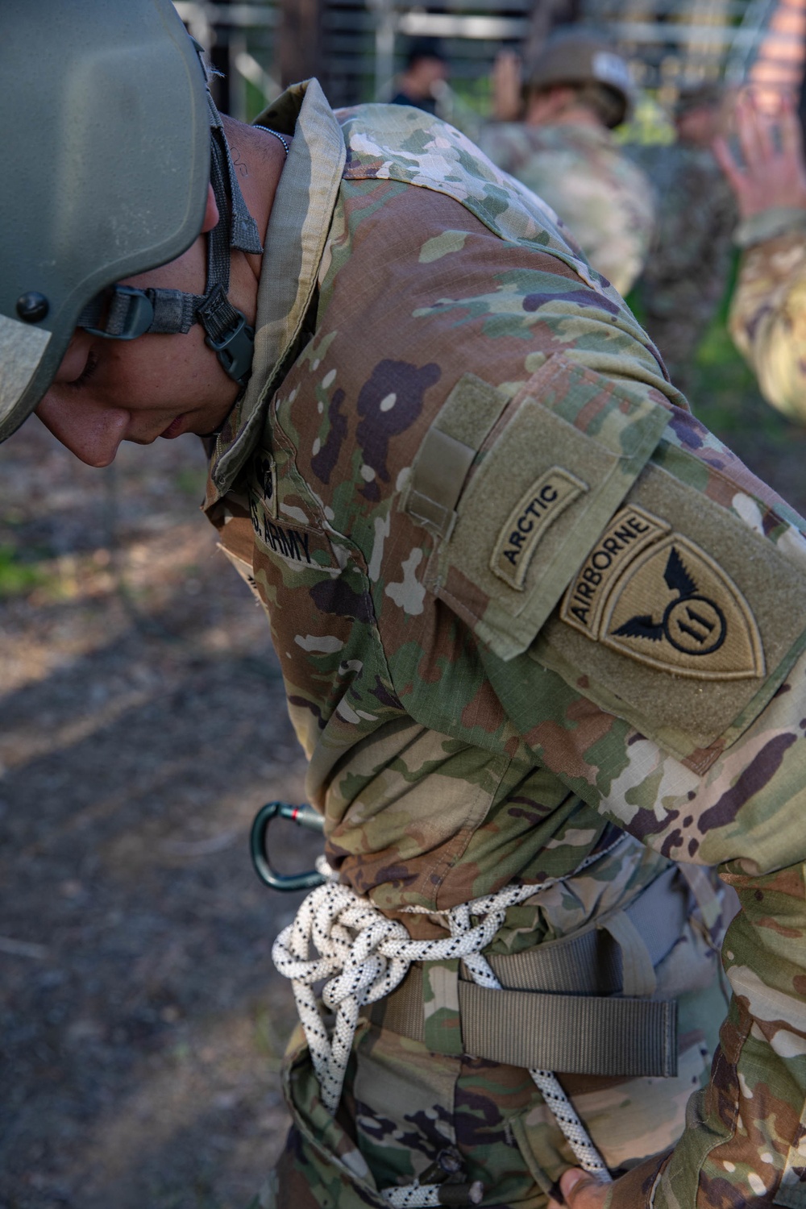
the jacket collar or the green carabiner farther away: green carabiner
the white braided rope located at [381, 970] camera depth (cm): 100
d(the nylon webbing strap located at [571, 996], the green carabiner located at [260, 845]) (cm): 26
the strap buckle located at [236, 350] camera range (cm): 88
depth at the surface at [189, 139] (cm): 84
distance from camera to the nylon webbing strap located at [571, 996] (cm): 96
the surface at [560, 1000] depth from viewpoint (cm): 96
